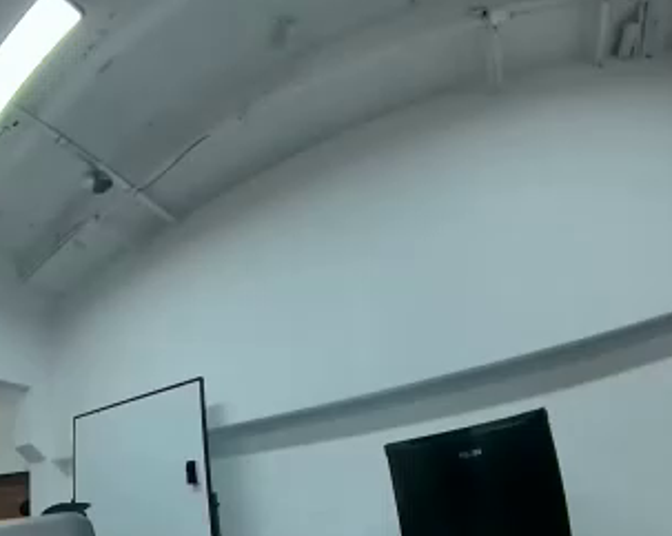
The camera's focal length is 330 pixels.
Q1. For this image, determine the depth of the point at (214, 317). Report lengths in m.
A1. Somewhere near 1.801 m.

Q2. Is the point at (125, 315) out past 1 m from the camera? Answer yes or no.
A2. Yes.

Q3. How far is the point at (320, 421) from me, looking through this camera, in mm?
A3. Maybe 1466 mm.

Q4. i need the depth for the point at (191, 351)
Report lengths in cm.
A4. Roughly 174.3 cm.

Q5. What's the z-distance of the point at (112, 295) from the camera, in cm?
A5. Maybe 228.8 cm.

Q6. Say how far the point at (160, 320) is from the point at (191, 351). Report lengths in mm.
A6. Just about 399 mm.

